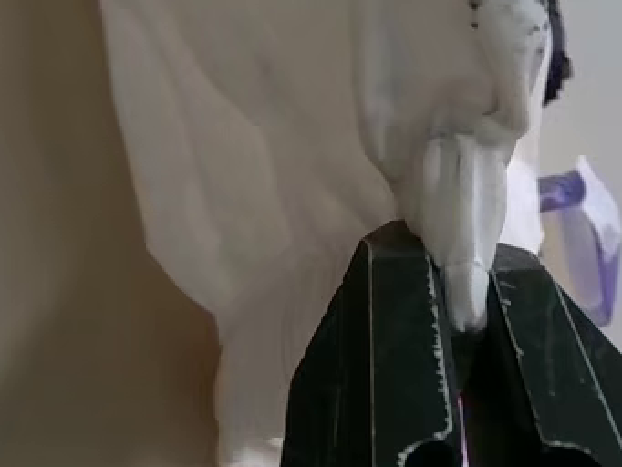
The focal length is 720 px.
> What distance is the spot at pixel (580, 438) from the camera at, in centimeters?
Roughly 5.9 cm.
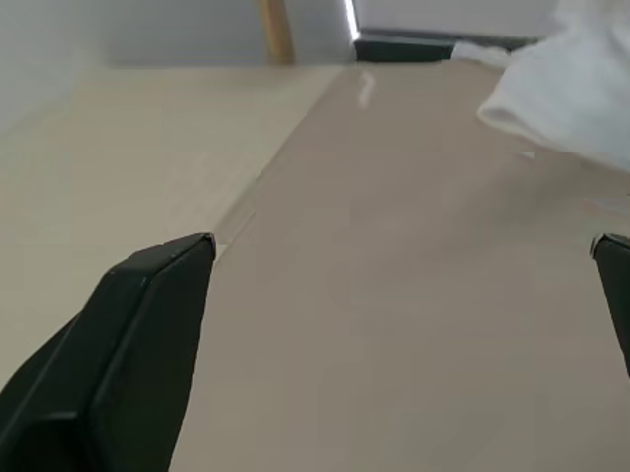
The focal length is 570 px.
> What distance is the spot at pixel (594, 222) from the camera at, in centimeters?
Roughly 39.3 cm.
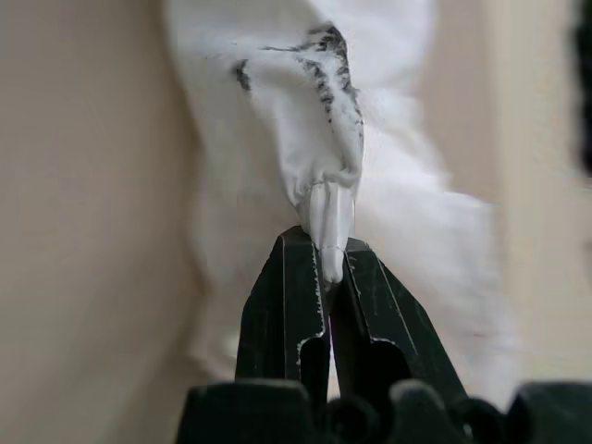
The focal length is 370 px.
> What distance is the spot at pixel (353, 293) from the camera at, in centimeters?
Roughly 6.7 cm.
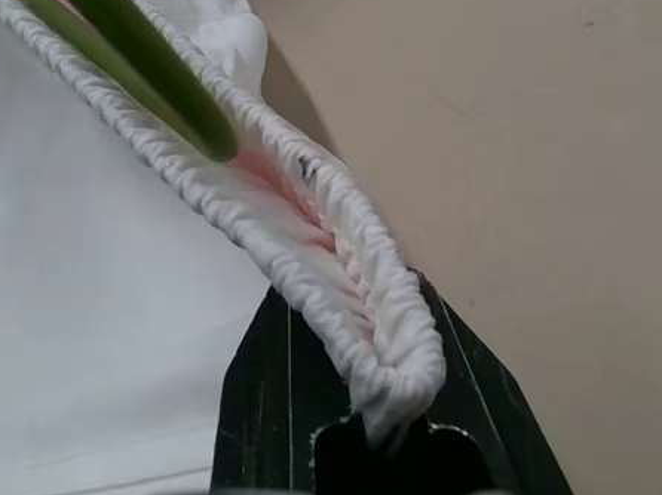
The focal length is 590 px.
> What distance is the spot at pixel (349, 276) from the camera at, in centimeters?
Roughly 7.1 cm.
